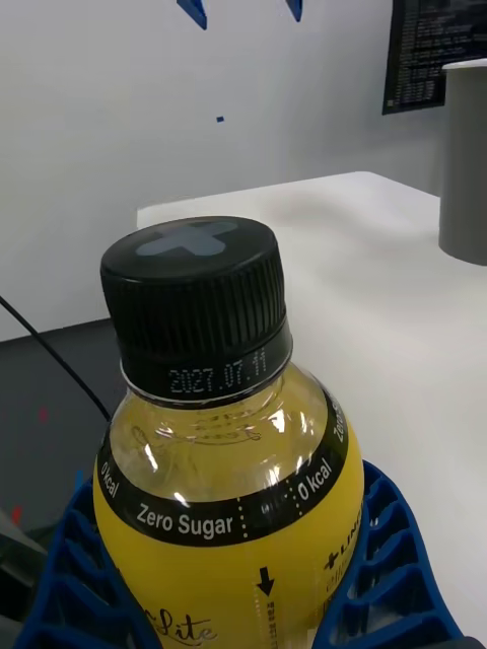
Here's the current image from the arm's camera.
Input: How much farther off is pixel (322, 263) than pixel (317, 316)?
Output: Around 0.13 m
Input: Depth reading at pixel (125, 90)?
Output: Around 1.56 m
Input: Pixel (160, 200) is how far from the camera?
Output: Around 1.79 m
Input: Estimate the distance from the camera to pixel (134, 172).
Output: Around 1.71 m
Input: Tell me the distance from the camera to pixel (55, 130).
Output: Around 1.57 m
